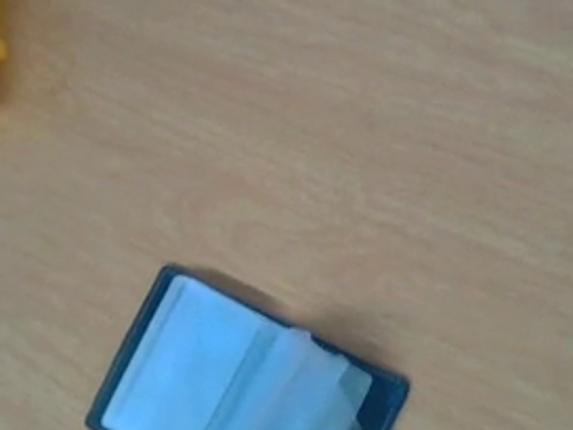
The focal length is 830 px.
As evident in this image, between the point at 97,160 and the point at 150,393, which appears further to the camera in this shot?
the point at 97,160

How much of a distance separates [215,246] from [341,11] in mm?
163

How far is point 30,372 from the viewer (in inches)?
19.45

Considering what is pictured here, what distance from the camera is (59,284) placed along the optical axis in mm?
505

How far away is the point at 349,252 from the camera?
0.46 m

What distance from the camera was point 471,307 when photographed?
0.44 m

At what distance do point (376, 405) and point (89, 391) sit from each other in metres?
0.17

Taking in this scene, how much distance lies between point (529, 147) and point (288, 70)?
0.15 meters

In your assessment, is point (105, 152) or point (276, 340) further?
point (105, 152)

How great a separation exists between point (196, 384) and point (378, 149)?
0.548 feet

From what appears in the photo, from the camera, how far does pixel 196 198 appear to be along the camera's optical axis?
497mm

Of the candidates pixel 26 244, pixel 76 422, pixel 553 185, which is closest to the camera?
pixel 553 185

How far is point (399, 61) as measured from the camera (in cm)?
48.6

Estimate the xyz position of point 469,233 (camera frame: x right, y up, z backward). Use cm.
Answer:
(9.8, -1.0, -44.9)

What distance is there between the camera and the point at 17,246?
52.0 cm

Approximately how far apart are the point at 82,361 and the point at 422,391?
0.20 m

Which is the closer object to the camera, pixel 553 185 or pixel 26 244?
pixel 553 185

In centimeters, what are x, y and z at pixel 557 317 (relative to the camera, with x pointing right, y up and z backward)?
(13.7, -5.2, -42.6)

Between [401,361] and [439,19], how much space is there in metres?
0.20

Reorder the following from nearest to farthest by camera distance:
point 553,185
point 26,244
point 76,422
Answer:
point 553,185
point 76,422
point 26,244

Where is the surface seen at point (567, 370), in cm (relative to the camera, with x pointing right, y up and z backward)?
(14.0, -7.7, -41.8)

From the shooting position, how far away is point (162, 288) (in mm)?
483

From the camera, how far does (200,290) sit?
467mm
